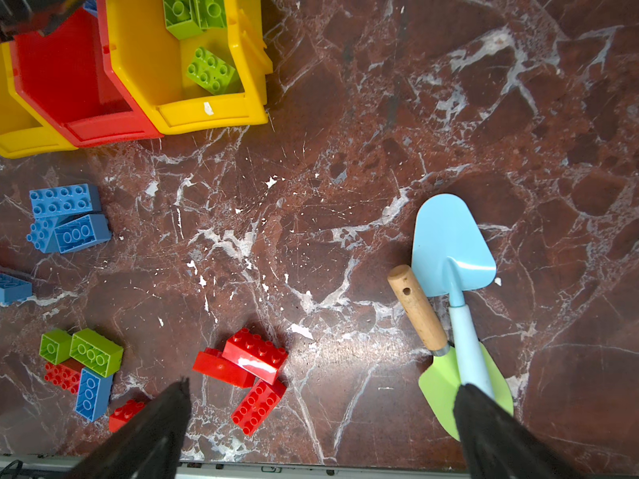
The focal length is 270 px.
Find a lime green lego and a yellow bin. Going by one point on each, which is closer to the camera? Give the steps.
Lime green lego: pixel (100, 355), depth ≈ 35.5 cm
Yellow bin: pixel (151, 58), depth ≈ 26.1 cm
Depths: 26.1 < 35.5
Answer: yellow bin
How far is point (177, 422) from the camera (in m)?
0.087
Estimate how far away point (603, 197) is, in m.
0.227
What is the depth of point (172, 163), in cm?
32.3
